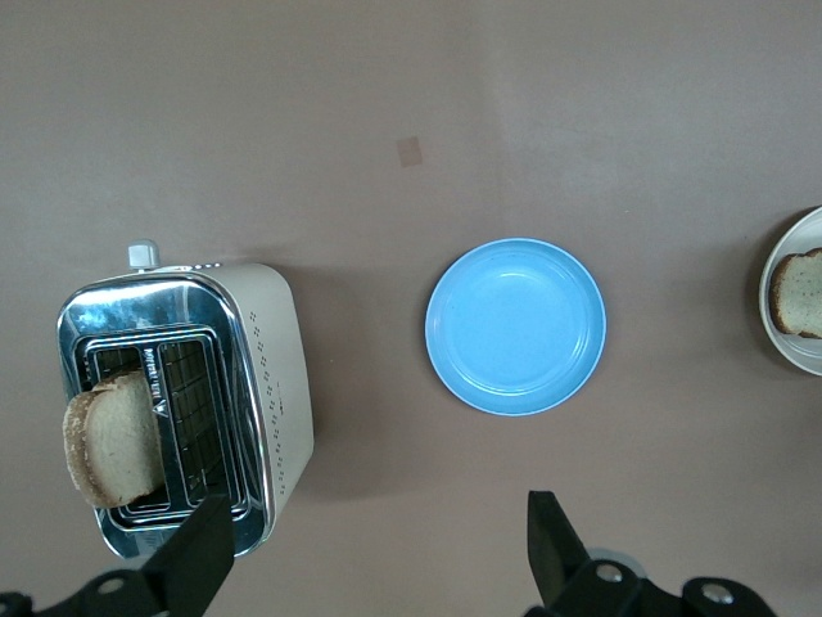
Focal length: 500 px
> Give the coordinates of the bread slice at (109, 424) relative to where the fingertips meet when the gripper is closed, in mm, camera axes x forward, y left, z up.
(213, 223, -22)
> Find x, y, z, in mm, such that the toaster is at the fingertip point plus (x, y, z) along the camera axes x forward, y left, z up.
(224, 150, 49)
